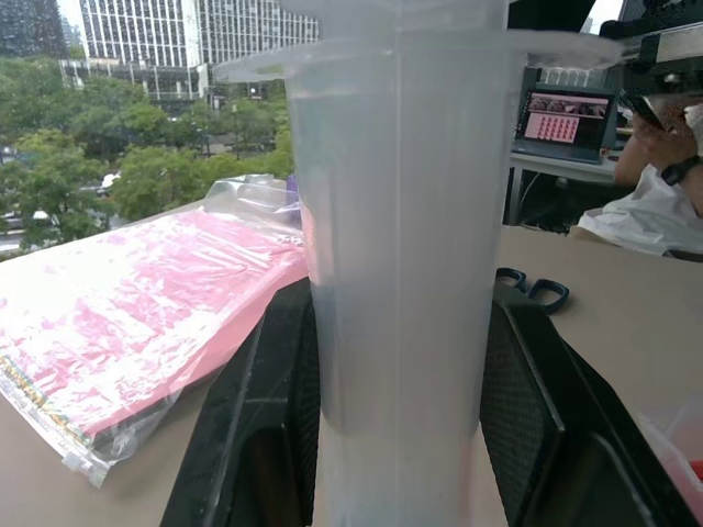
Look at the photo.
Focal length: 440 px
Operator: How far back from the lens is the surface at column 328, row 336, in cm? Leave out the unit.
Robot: 7.8
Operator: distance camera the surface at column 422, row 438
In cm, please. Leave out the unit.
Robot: 8.2
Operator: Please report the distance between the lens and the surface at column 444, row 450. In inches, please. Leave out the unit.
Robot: 3.3
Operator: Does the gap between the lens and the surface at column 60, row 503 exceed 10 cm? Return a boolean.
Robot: True
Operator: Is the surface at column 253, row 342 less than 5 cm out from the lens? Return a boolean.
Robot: False
